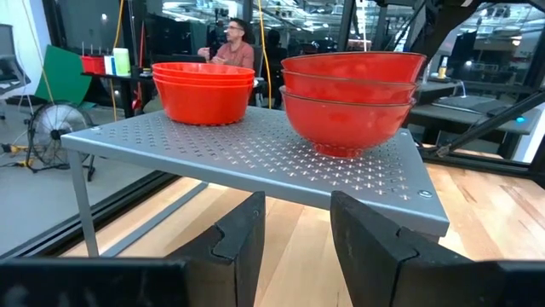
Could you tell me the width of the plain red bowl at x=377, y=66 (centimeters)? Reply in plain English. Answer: The width of the plain red bowl at x=377, y=66 is 1.8 cm.
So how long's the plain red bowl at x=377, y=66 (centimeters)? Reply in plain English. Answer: The true length of the plain red bowl at x=377, y=66, not its pixel size, is 10.8 cm.
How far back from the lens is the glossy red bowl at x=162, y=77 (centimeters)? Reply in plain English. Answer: The estimated depth of the glossy red bowl at x=162, y=77 from the camera is 30.3 cm.
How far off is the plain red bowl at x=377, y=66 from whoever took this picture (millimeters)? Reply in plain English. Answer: The distance between the lens and the plain red bowl at x=377, y=66 is 197 mm.
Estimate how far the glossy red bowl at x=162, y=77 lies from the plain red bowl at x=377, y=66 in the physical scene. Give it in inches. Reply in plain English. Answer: The segment joining the plain red bowl at x=377, y=66 and the glossy red bowl at x=162, y=77 has a length of 8.9 in.
